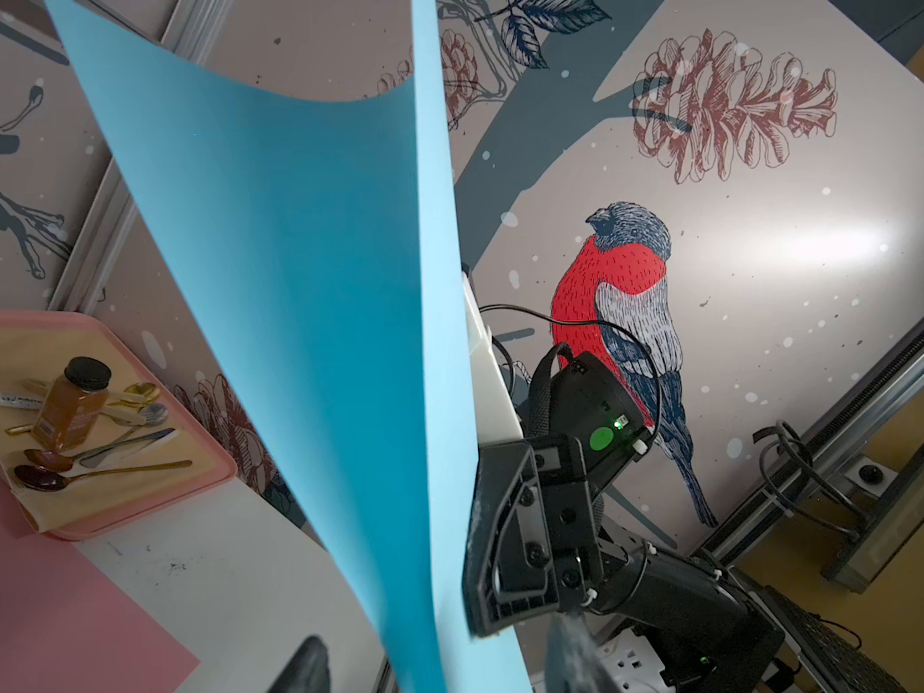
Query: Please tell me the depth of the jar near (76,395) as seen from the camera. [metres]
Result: 0.516
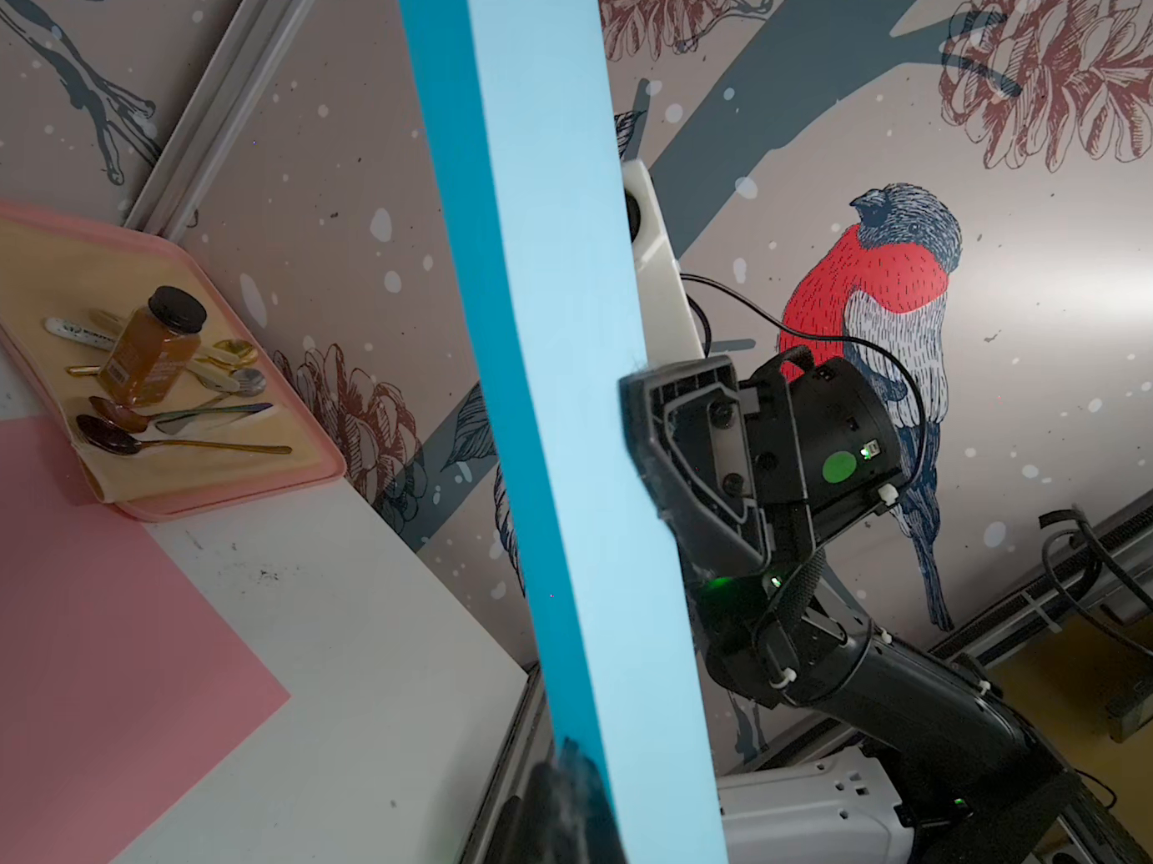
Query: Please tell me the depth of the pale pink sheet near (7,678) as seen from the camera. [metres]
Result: 0.334
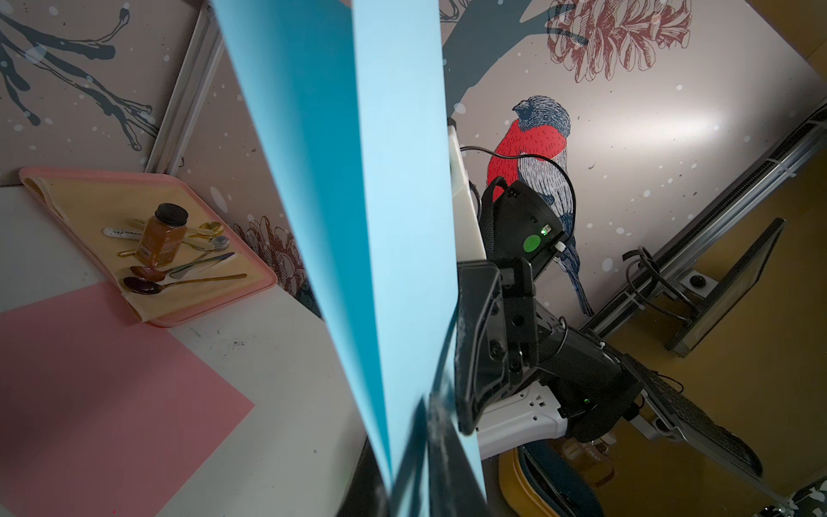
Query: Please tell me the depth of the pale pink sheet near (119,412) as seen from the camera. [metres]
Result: 0.353
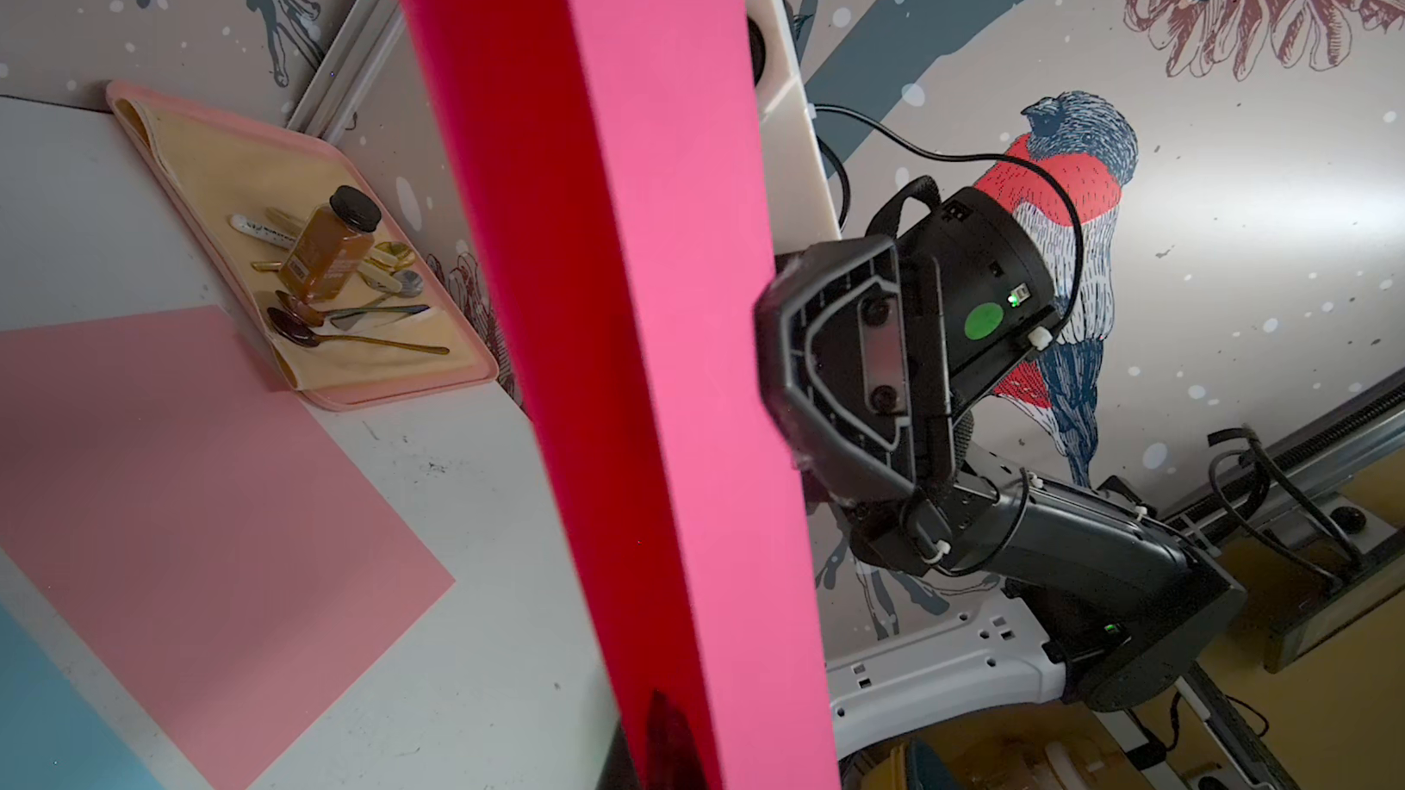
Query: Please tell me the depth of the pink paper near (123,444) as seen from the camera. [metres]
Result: 0.370
